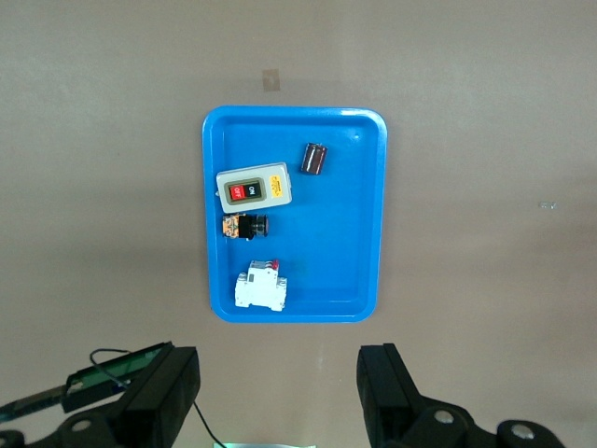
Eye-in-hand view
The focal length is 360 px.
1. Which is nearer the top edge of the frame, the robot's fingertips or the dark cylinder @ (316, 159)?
The dark cylinder @ (316, 159) is nearer the top of the frame than the robot's fingertips.
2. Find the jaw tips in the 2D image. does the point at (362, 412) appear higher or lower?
The point at (362, 412) is lower in the 2D image.
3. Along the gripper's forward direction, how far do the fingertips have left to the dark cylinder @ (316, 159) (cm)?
Looks like 37.3 cm.
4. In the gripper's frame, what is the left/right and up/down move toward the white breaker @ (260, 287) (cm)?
To center the white breaker @ (260, 287) on the tool axis, the gripper moves 5.3 cm to the left and 6.2 cm down.
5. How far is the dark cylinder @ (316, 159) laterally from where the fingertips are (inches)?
1.2 in to the right to line up with the dark cylinder @ (316, 159).
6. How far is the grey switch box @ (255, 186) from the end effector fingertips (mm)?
About 360 mm from the grey switch box @ (255, 186).
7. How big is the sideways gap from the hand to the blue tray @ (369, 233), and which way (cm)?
About 11.6 cm to the right.
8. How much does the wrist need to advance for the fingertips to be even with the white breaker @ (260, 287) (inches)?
The white breaker @ (260, 287) is 15.3 in ahead.
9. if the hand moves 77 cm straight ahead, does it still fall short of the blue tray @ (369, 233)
Nope.
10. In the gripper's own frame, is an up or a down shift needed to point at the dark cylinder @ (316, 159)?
In the gripper frame, pointing straight at the dark cylinder @ (316, 159) requires the gripper to move up.
